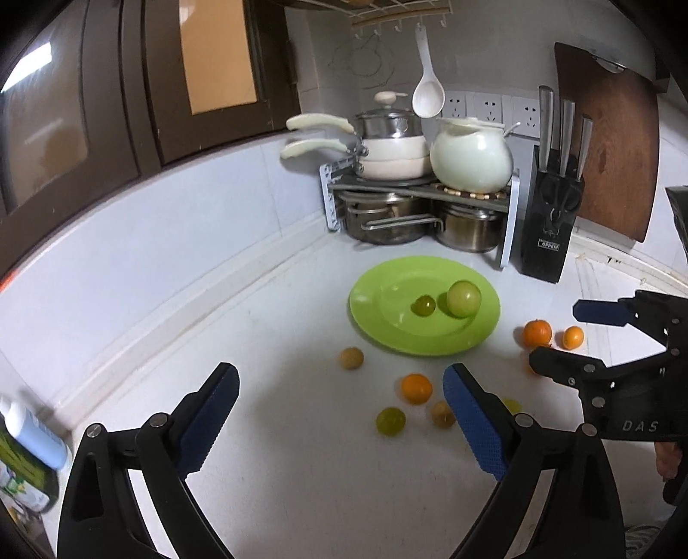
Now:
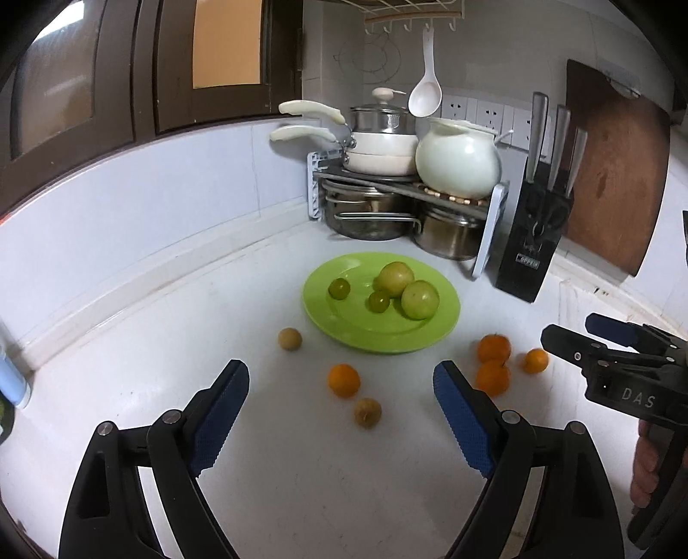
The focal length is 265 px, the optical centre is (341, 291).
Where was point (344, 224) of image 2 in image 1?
[368, 233]
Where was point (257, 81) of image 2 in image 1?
[254, 99]
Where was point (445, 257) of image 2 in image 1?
[468, 251]
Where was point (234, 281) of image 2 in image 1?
[272, 306]
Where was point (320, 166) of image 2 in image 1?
[333, 177]
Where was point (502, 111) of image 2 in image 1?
[500, 101]
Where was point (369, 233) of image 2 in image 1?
[393, 238]
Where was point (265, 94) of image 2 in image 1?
[265, 111]
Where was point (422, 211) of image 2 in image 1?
[442, 210]
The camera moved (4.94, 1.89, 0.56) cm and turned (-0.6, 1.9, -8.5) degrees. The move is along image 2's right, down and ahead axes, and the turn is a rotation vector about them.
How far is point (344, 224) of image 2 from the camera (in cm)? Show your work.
In image 1: (368, 233)
Lens distortion: small
Corrected for the turn = (368, 233) rotated by (0.6, -1.9, 8.5) degrees = (368, 234)
Shift in x = 368 − 344 = 24 px
Pixels from centre = 368 − 341 = 27 px
Depth = (focal length × move right − pixels from centre × move ahead) ÷ shift = (265 × 4.94 − 27 × 0.56) ÷ 24 = (1309.1 − 15.12) ÷ 24 = 1293.98 ÷ 24 = 53.9 cm
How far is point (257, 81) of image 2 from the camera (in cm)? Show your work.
In image 1: (254, 99)
Lens distortion: too large to triangulate
Depth by eye ≈ 43.0 cm
